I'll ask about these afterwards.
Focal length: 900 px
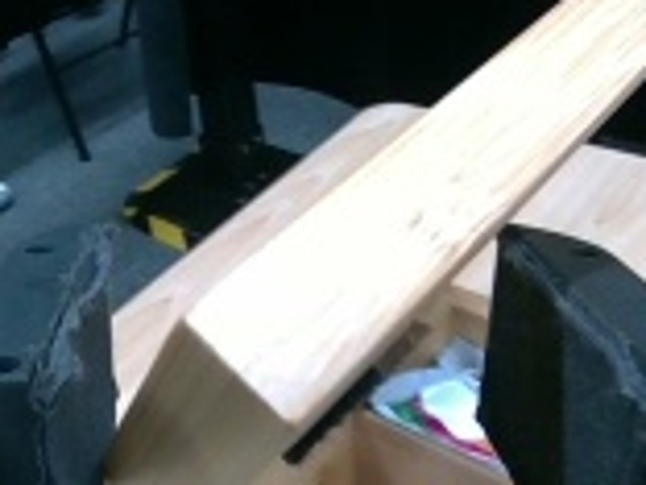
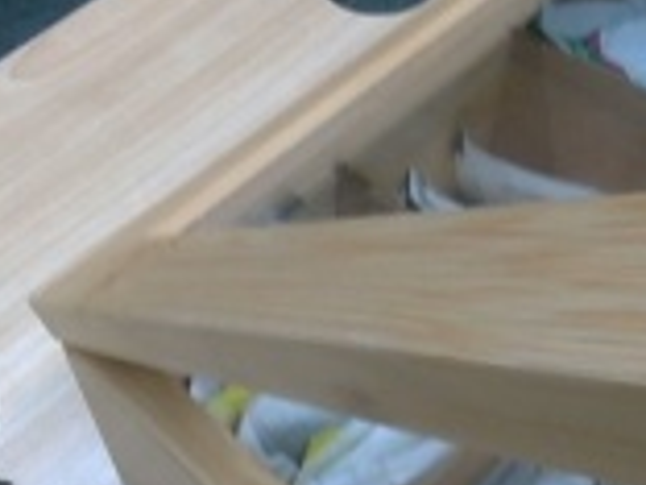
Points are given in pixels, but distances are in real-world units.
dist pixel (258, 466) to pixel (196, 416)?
around 1.7 centimetres

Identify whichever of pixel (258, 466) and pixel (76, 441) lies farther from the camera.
pixel (76, 441)

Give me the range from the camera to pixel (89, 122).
around 34.4 centimetres

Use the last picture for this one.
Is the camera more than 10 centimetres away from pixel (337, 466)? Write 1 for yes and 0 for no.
1

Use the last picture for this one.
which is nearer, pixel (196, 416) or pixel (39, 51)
pixel (196, 416)

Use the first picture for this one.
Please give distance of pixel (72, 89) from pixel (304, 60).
around 98.9 centimetres

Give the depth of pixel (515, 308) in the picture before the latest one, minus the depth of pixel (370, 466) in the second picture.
-8.5 centimetres

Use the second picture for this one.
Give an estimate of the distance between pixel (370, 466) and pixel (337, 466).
around 2.5 centimetres

